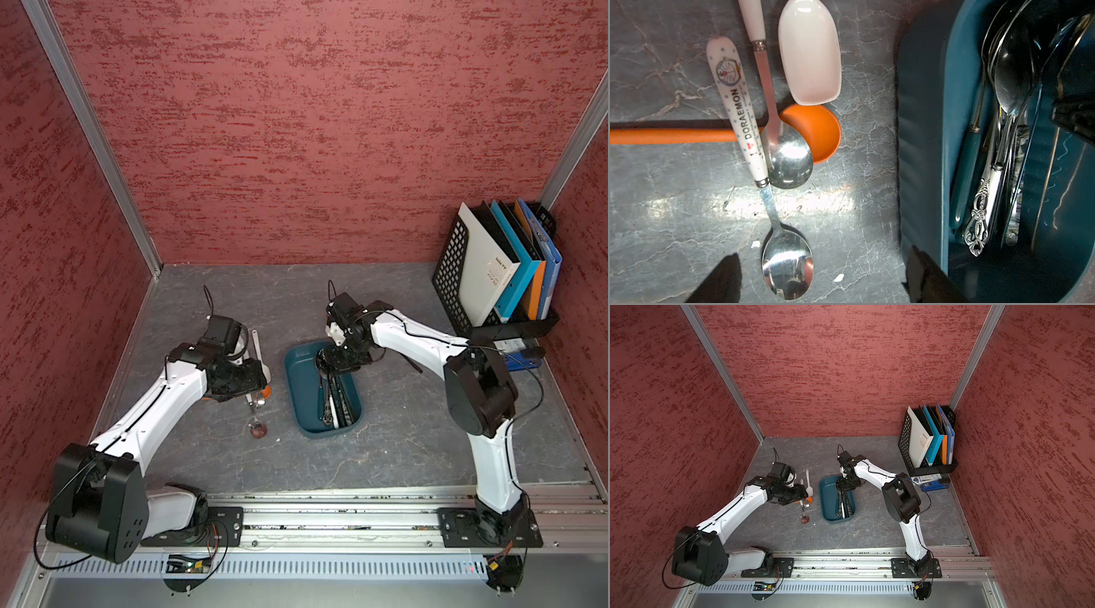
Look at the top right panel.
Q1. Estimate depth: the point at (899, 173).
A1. 0.210 m.

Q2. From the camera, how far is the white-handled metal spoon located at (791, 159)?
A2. 0.166 m.

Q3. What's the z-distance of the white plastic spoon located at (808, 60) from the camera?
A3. 0.151 m.

